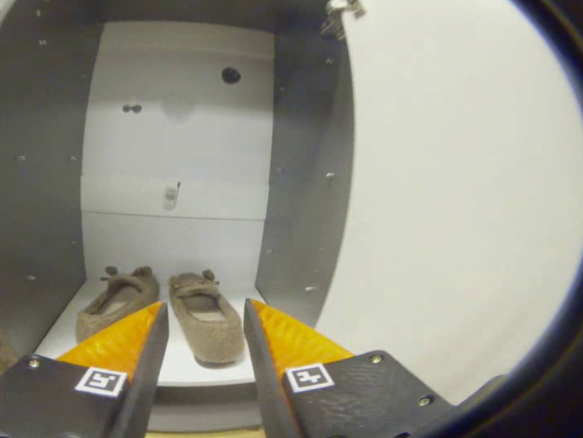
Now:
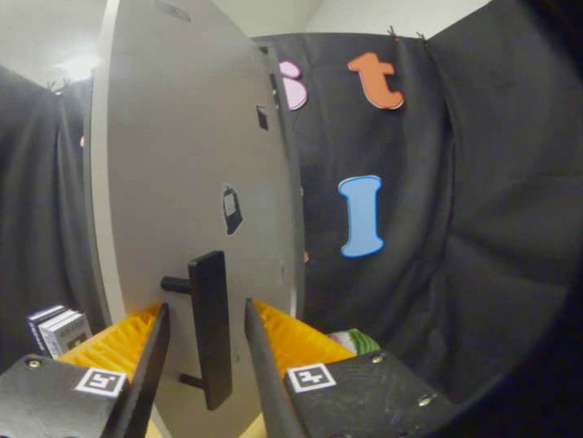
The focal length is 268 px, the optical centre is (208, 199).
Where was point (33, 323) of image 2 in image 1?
out of view
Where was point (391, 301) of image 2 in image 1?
hidden
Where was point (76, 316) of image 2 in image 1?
out of view
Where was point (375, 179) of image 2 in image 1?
hidden
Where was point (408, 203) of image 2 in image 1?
hidden
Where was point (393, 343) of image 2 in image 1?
hidden
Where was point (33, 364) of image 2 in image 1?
on the gripper
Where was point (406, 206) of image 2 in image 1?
hidden
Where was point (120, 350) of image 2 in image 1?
on the gripper
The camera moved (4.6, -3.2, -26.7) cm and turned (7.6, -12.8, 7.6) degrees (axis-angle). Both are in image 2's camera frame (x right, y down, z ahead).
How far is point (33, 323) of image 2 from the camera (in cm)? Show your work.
Match in image 1: out of view, so can't triangulate
Depth ≈ 54.3 cm
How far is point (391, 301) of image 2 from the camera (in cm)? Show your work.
Match in image 1: hidden, so can't triangulate
Depth ≈ 77.2 cm
